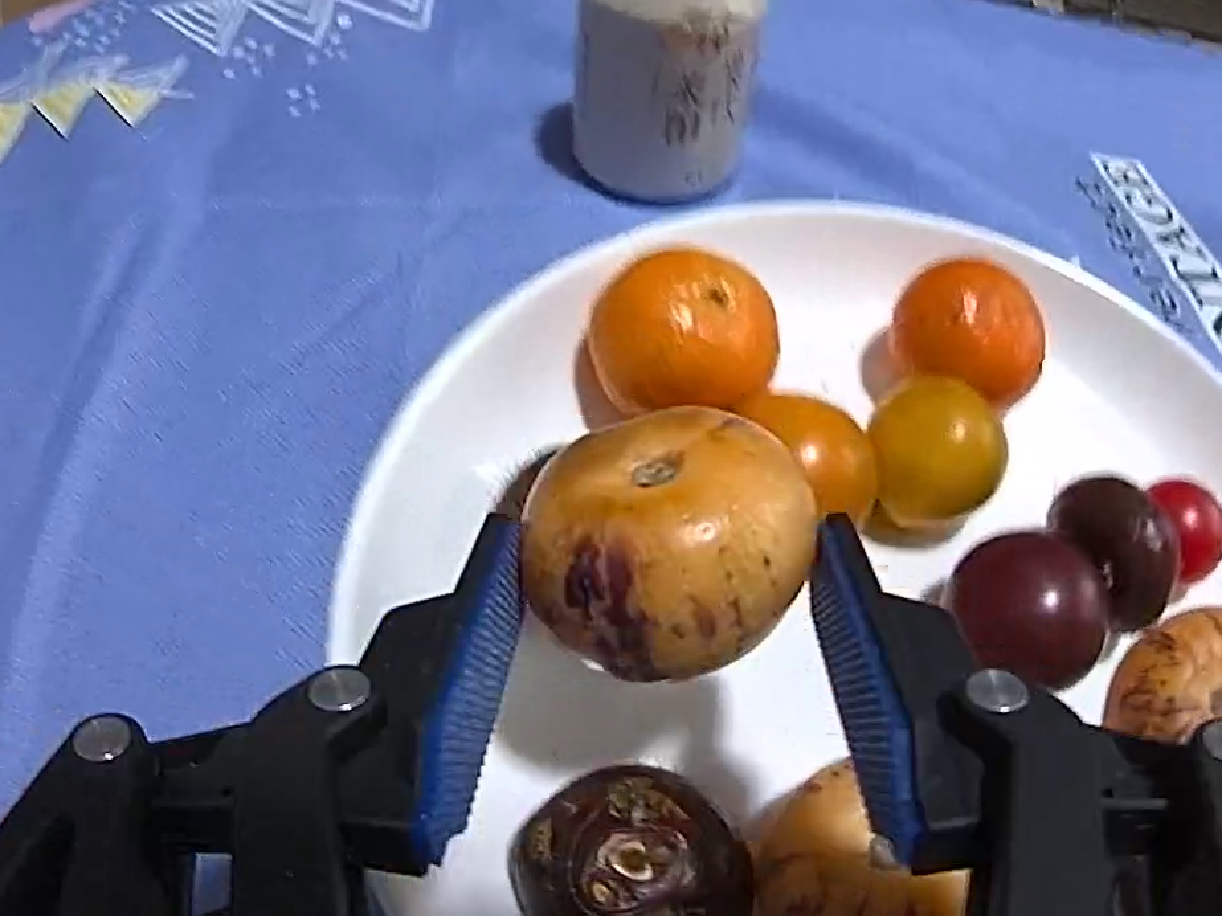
### Given a 90 millimetres finger opening, is the tan-orange fruit at (665, 530) narrow enough?
Options: No | Yes
Yes

### From the camera's view, to reach the white plate at (518, 380), which way must the red cherry tomato at (1194, 512) travel horizontally?
Options: right | left
left

### Compared with the tan-orange fruit at (665, 530), which side is the red cherry tomato at (1194, 512) on in the image, left or right?
Options: left | right
right

### compared to the tan-orange fruit at (665, 530), is the red cherry tomato at (1194, 512) farther from or closer to the camera?
Options: farther | closer
farther

